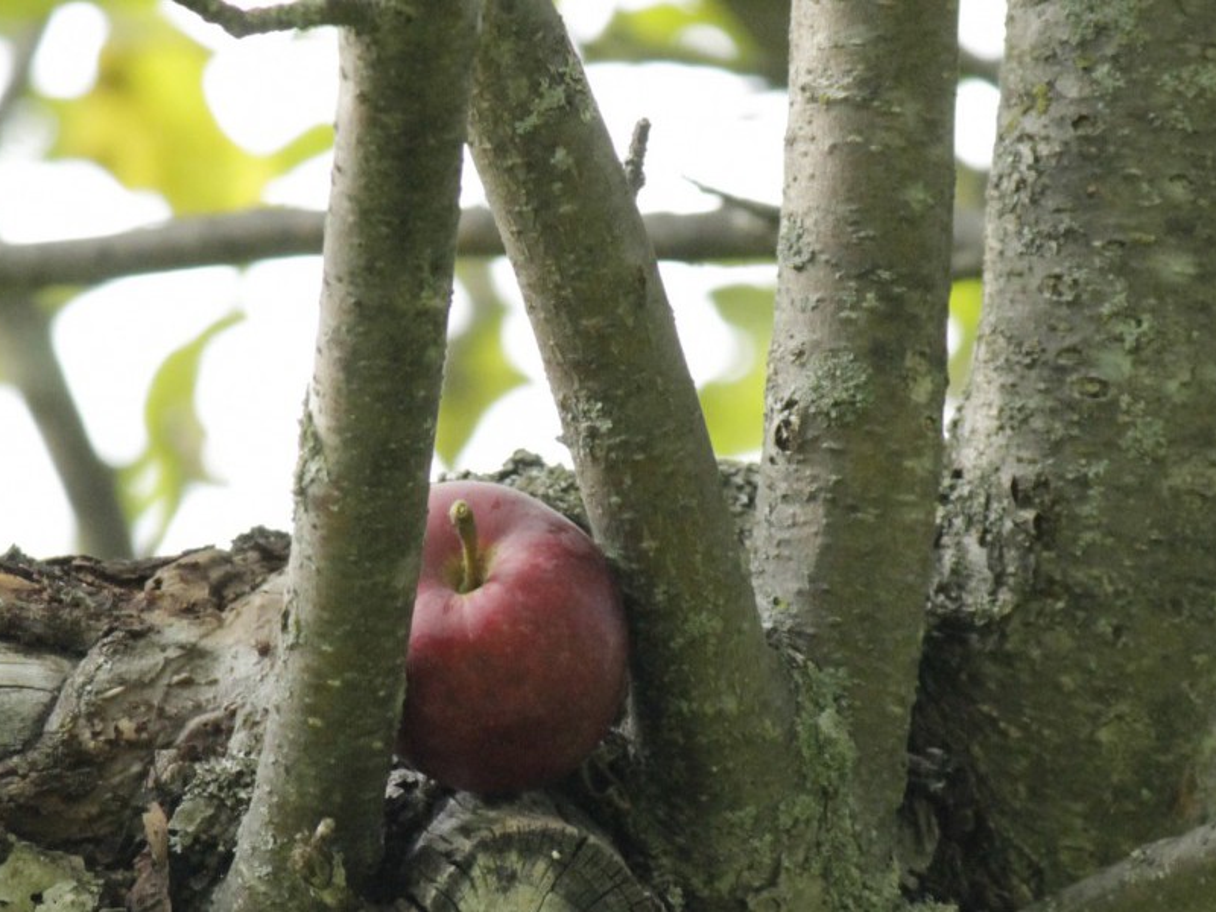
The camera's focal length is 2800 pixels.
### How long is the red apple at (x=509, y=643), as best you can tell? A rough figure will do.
Estimated 6 cm.

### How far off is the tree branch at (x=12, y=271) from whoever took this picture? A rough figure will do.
I'd say 88 cm.

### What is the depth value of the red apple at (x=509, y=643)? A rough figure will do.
Roughly 55 cm.

